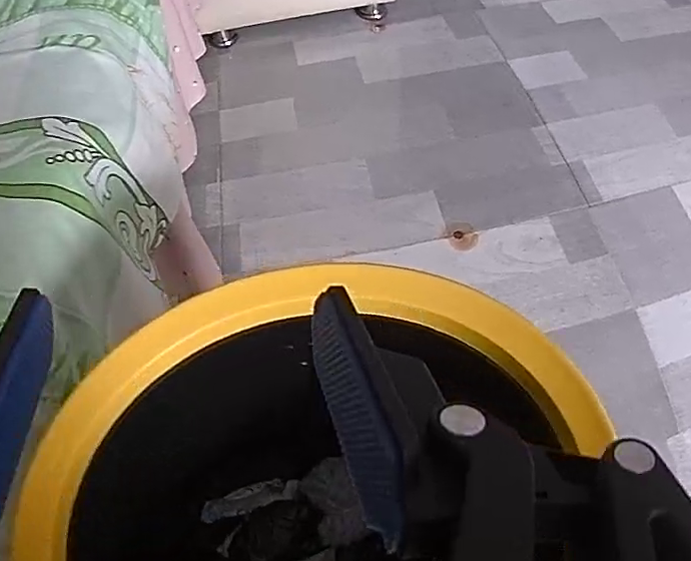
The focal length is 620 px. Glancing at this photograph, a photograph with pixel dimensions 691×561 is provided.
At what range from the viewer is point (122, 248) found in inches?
18.35

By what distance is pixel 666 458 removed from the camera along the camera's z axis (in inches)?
28.01

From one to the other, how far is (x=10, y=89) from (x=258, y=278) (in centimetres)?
34.8

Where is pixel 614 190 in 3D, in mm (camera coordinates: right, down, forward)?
(463, -124, 971)

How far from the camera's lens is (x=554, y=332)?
0.84m

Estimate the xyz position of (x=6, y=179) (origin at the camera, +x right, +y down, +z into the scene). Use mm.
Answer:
(-250, -69, 404)

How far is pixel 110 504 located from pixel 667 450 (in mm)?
703

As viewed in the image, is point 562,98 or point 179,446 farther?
point 562,98

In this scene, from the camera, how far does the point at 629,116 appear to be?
3.492 ft

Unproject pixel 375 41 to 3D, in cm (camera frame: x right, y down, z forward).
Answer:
(7.7, -50.5, 126.1)

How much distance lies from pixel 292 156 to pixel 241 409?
0.77 metres

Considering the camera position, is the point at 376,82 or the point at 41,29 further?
the point at 376,82

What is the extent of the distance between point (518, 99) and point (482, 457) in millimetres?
1136

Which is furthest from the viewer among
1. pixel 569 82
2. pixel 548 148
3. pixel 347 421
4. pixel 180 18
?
pixel 569 82

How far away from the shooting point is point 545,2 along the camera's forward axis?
1301mm

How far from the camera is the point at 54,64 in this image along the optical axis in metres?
0.50

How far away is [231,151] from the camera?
109.9 cm

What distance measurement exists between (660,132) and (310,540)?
0.96 meters

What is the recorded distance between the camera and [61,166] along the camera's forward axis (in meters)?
0.42

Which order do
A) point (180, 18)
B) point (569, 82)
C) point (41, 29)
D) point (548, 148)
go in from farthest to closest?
point (569, 82) → point (548, 148) → point (180, 18) → point (41, 29)

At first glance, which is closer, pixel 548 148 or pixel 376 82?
pixel 548 148

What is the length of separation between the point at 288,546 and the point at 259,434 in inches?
4.40

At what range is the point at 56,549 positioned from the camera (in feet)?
0.80
